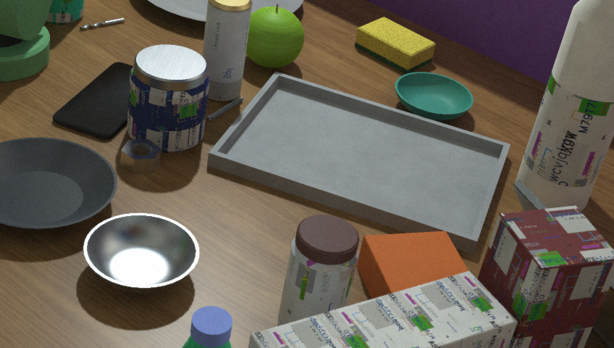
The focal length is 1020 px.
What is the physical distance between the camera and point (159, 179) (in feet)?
3.704

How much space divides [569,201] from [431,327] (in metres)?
0.475

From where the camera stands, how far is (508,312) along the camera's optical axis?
2.647 ft

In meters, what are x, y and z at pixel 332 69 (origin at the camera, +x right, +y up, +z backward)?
(0.035, 0.142, -1.389)

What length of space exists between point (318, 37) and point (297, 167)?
33.6 centimetres

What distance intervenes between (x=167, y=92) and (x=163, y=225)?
17.0cm

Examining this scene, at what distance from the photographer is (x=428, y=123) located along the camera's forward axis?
4.206 ft

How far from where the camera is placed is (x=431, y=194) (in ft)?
3.869

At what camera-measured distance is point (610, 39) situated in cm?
106.2

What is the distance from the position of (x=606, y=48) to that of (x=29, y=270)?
2.062 feet

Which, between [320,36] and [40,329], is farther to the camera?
[320,36]

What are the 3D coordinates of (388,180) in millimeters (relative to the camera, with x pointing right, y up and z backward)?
(95, -8, -1189)

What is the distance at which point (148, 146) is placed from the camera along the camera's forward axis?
3.757ft

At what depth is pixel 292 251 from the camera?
91.1 centimetres

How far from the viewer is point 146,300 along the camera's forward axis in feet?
3.184

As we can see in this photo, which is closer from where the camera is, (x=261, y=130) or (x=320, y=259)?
(x=320, y=259)

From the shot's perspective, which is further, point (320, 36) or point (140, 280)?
point (320, 36)
